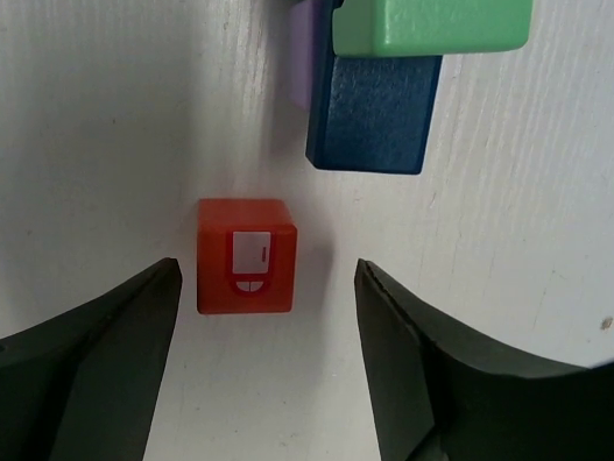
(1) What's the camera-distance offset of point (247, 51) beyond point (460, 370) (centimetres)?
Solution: 7.7 cm
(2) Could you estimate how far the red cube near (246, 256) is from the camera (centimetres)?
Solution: 13.6 cm
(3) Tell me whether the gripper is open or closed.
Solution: The gripper is open.
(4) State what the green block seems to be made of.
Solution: It seems to be made of painted wood or plastic.
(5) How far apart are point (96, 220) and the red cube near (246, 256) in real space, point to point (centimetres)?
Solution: 5.7 cm
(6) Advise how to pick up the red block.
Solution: Grip it by opposite sides.
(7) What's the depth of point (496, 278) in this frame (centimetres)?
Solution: 19.4 cm
